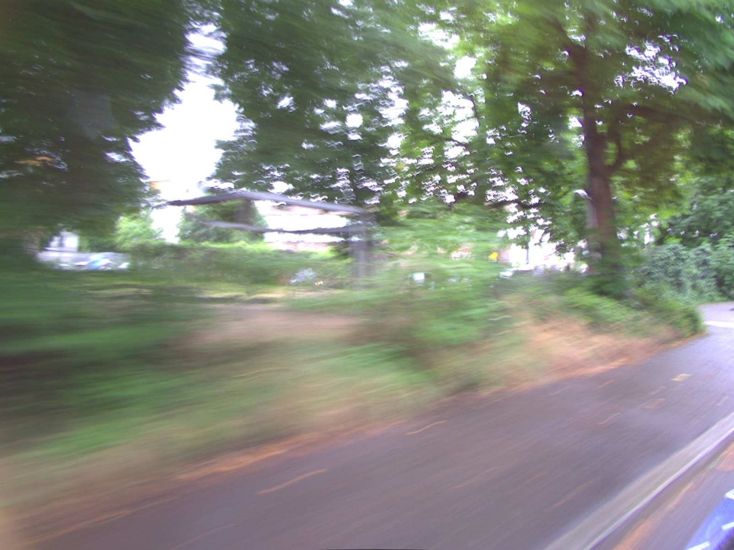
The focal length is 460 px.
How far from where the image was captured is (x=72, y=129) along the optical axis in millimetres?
3319

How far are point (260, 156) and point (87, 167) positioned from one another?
1620 millimetres

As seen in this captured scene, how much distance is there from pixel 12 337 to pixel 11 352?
167 millimetres

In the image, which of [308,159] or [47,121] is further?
[308,159]

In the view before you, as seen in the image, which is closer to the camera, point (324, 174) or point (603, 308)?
point (603, 308)

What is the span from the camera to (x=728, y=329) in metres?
11.7

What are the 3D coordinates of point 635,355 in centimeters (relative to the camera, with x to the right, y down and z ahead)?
(468, 134, 785)

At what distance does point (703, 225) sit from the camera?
78.6 ft

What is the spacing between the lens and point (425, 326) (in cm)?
541

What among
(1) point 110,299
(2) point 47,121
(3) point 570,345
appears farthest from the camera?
(3) point 570,345

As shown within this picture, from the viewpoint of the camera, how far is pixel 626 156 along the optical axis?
12.8 metres

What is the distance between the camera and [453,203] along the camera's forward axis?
2544 centimetres

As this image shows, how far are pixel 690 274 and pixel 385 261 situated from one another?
19744mm

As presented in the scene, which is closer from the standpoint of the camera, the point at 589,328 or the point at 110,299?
the point at 110,299

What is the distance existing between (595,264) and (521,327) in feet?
15.7

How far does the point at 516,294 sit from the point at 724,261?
1890 centimetres

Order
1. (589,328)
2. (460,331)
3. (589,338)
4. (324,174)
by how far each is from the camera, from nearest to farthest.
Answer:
(460,331)
(589,338)
(589,328)
(324,174)

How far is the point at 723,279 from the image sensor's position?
2179 centimetres

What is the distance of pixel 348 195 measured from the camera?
15.8 meters

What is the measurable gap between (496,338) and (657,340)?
4618 millimetres

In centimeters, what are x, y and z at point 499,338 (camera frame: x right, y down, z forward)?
(187, 86, 641)

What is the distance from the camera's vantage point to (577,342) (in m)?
7.21

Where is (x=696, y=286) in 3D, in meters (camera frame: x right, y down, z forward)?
(14.65, 0.48, 20.00)
